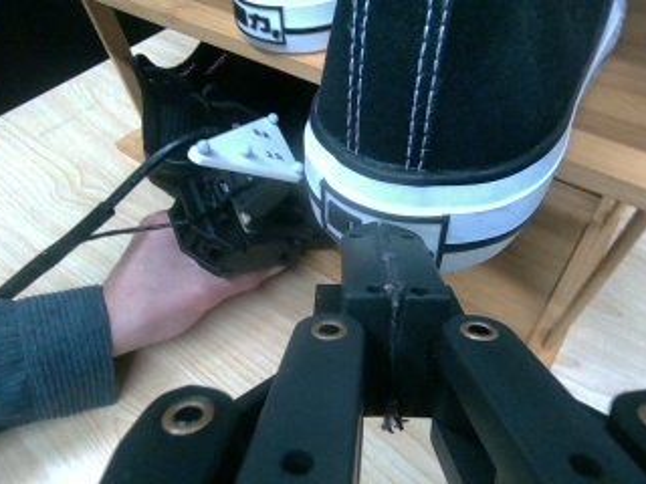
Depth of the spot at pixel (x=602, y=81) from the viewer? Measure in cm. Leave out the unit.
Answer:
19.4
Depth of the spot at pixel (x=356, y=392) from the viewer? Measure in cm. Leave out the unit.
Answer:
5.9
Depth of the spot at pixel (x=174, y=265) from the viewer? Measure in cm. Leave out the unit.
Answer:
29.5
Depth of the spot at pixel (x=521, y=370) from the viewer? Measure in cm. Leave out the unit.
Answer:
6.2
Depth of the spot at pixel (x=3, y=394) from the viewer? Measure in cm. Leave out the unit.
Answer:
25.1
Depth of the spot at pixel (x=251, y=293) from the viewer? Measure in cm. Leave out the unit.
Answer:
35.7
